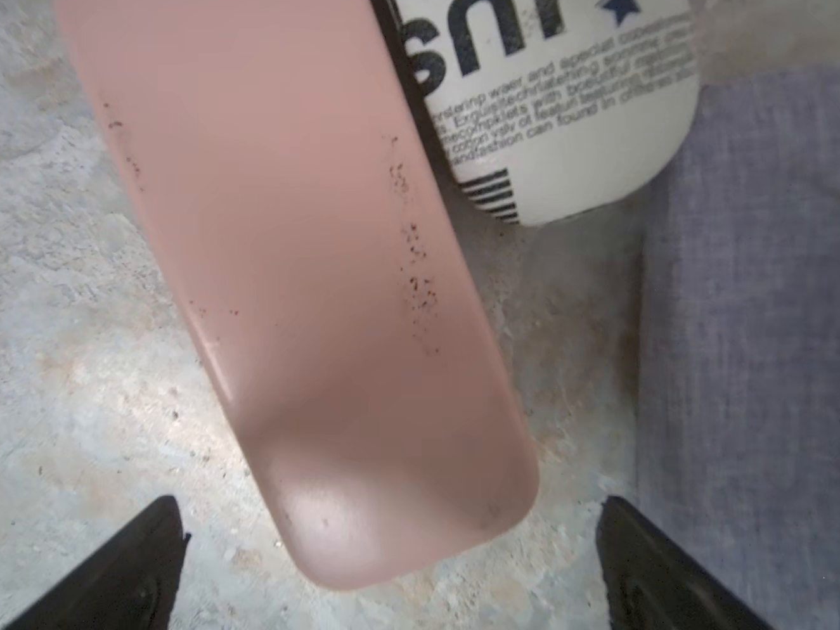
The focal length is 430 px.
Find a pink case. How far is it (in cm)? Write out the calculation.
Pixel: (217, 21)
Endpoints: (164, 273), (431, 176)
Apparent span = √((431 - 164)² + (273 - 176)²) = 284 px
Actual span ≈ 6.8 cm
Distance = focal length · actual span / apparent span = 430 · 6.8 / 284 = 10.3 cm
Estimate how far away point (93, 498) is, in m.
0.14
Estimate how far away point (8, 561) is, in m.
0.15
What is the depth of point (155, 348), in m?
0.14
